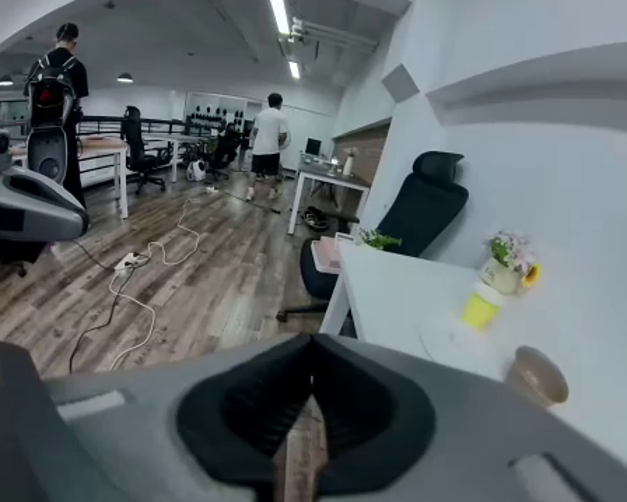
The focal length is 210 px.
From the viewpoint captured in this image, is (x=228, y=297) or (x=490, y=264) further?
(x=228, y=297)

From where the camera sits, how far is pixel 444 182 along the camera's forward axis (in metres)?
0.852

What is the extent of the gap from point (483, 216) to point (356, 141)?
115.85 inches

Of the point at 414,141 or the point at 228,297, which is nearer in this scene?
the point at 414,141

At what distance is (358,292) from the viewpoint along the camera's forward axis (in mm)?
393

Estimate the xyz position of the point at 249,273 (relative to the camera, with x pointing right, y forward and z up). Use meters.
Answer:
(-0.489, 1.600, -0.177)

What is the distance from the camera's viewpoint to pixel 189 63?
11.567 ft

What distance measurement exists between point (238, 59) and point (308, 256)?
5524mm

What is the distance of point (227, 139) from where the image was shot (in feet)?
11.449

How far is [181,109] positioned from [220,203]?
3638mm

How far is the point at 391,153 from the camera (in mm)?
1334

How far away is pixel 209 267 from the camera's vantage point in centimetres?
152.9

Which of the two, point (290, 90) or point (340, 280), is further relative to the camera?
point (290, 90)

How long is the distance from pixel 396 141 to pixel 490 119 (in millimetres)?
662

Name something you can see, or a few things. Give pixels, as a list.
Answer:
- bowl [539,374]

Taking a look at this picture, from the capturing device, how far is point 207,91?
395.4cm

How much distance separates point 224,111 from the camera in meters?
4.195

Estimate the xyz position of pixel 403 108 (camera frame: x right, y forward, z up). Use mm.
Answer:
(619, 1183, 960)
